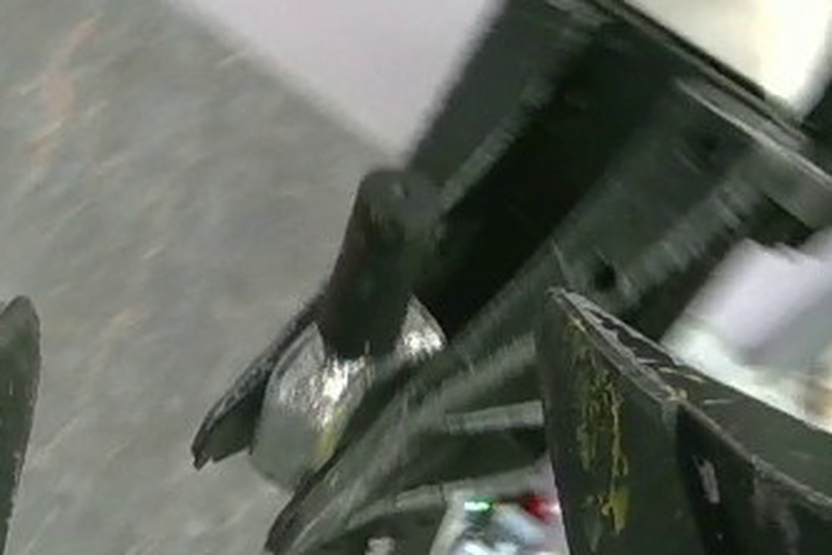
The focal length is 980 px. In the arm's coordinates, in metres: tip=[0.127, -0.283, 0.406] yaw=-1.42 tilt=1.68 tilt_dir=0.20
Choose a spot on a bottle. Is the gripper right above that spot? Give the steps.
Bottle: at (323, 391)
Where the gripper would land: below the picture
Error right in the picture ~ 0.020 m
Error up in the picture ~ 0.014 m
Picture right, in the arm's axes = (cos(yaw), sin(yaw)) = (cos(-1.42), sin(-1.42)) = (0.150, -0.989)
Picture up, in the arm's axes = (-sin(yaw), cos(yaw)) = (0.989, 0.150)
Move = error right * picture right + error up * picture up = 0.020 * (0.150, -0.989) + 0.014 * (0.989, 0.150) = (0.017, -0.018) m
New position = tip + move = (0.127, -0.283) + (0.017, -0.018) = (0.144, -0.301) m
Length of the move = sqrt(0.017**2 + (-0.018)**2) = 0.025 m
Lined up (within 0.02 m)? 0.025 >= 0.02, so no
